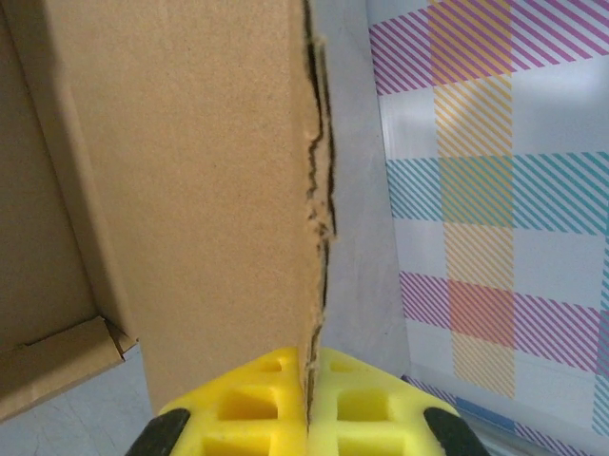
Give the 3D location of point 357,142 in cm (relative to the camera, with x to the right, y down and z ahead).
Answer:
(7.4, -11.2, 48.6)

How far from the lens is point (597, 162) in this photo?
365mm

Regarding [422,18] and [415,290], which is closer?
[422,18]

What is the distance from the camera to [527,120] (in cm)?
39.3

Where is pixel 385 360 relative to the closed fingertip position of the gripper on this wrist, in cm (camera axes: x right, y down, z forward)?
(13.5, 17.3, 49.9)

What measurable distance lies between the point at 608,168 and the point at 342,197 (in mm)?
273

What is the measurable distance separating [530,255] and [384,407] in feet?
1.479

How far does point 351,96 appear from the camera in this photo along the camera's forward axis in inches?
18.46

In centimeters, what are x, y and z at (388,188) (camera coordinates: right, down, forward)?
(12.9, -6.0, 54.5)

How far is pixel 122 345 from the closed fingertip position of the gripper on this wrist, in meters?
0.213

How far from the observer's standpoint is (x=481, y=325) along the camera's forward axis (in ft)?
1.709

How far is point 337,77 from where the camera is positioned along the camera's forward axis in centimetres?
44.7

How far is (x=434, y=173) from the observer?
49.0cm

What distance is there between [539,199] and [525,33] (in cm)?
17.2

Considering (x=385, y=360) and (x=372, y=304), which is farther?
(x=385, y=360)

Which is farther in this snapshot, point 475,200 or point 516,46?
point 475,200

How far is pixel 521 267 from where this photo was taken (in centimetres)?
45.3

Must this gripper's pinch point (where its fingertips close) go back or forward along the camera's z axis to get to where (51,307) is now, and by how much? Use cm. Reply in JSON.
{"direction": "forward", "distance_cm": 17.0}

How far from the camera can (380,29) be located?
0.472 m

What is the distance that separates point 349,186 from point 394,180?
89 mm

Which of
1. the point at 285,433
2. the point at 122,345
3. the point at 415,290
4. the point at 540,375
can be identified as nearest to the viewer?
the point at 285,433

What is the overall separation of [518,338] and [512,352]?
27 millimetres

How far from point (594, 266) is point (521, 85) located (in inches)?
8.20

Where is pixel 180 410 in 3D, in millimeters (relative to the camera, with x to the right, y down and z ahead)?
(-21, 31, 64)

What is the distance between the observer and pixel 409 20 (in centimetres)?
44.2

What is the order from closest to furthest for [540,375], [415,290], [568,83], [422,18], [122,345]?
[122,345], [568,83], [422,18], [540,375], [415,290]

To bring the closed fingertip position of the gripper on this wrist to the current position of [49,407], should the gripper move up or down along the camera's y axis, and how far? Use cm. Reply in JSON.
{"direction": "down", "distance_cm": 9.8}
